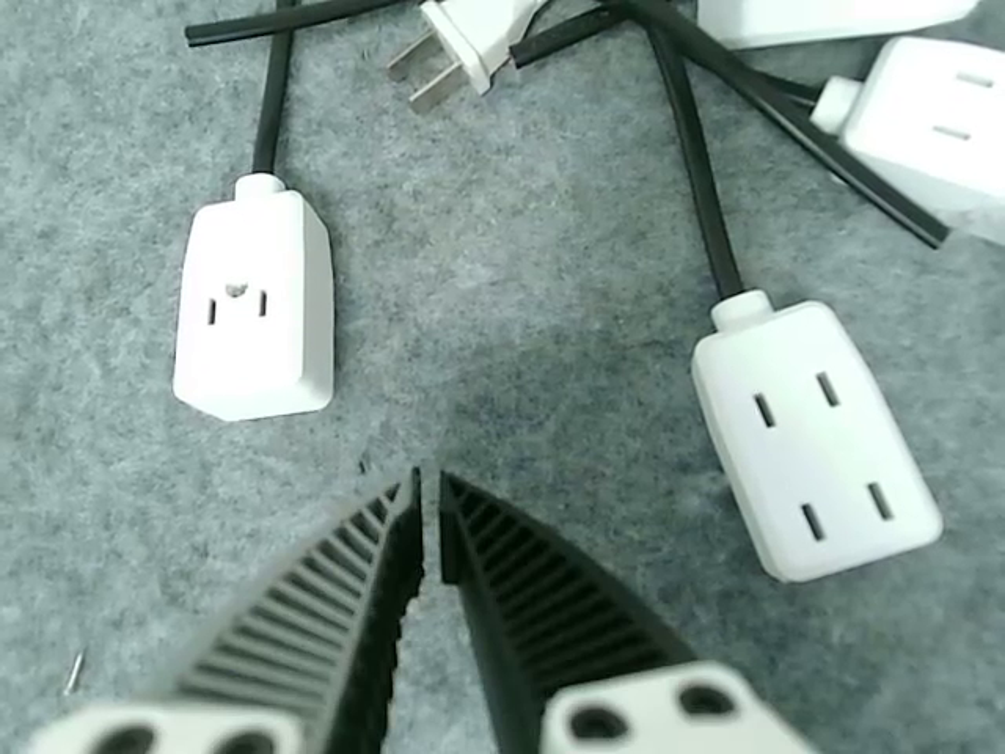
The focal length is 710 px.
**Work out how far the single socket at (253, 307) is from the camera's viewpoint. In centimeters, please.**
Looks like 15.3 cm.

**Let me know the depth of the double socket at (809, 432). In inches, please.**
The double socket at (809, 432) sits about 5.1 in away.

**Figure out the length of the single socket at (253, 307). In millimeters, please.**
58 mm or so.

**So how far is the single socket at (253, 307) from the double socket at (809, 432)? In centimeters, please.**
roughly 11.5 cm

